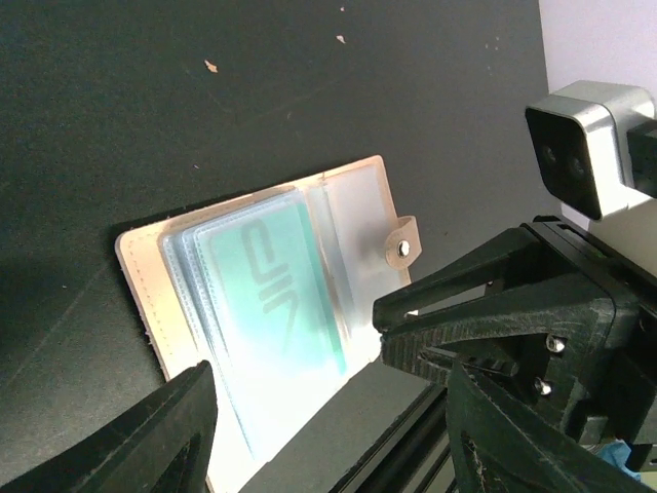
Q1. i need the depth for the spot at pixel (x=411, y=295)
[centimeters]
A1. 17.8 centimeters

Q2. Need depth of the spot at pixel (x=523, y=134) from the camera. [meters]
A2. 0.473 meters

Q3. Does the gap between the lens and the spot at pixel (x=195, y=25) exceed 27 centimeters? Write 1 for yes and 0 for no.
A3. 0

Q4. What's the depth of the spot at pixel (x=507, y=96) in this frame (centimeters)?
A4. 43.6 centimeters

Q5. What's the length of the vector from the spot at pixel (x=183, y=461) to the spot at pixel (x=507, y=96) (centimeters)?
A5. 46.9 centimeters

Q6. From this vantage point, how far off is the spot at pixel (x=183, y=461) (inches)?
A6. 3.2 inches

